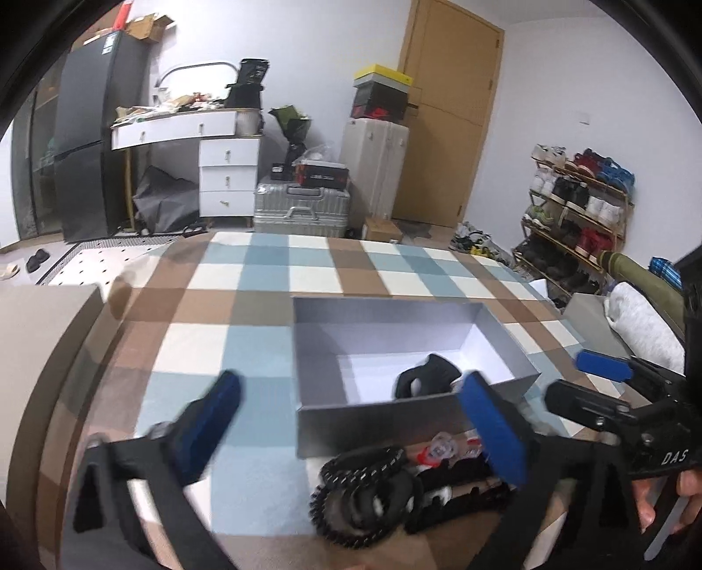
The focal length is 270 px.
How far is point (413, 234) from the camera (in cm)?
189.9
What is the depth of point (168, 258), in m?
0.31
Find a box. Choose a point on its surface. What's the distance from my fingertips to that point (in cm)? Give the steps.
Where the fingertips would meet: at (350, 370), depth ≈ 13.1 cm
Box: at (376, 230), depth ≈ 134.9 cm
Ahead = object depth − fingertip depth = 134.9 − 13.1 = 121.8 cm
Right of the fingertips ≈ 13.0 cm
Down from the fingertips ≈ -38.9 cm
Distance = √(ahead² + right² + down²) = √(121.8² + 13.0² + (-38.9)²) = 128.5 cm
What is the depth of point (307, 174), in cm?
117.2
